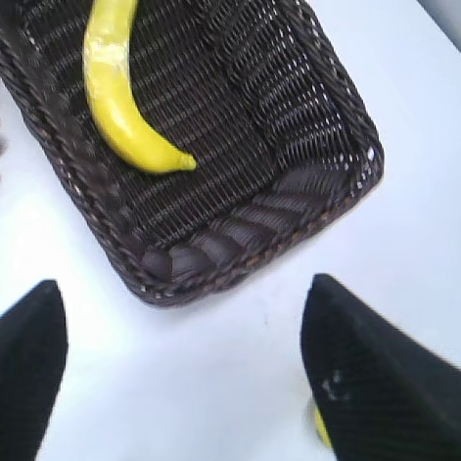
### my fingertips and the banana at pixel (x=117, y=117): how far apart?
Approximately 24.5 cm.

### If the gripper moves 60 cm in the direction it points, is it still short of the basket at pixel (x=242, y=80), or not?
nope

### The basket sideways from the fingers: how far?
My estimate is 4.8 cm right.

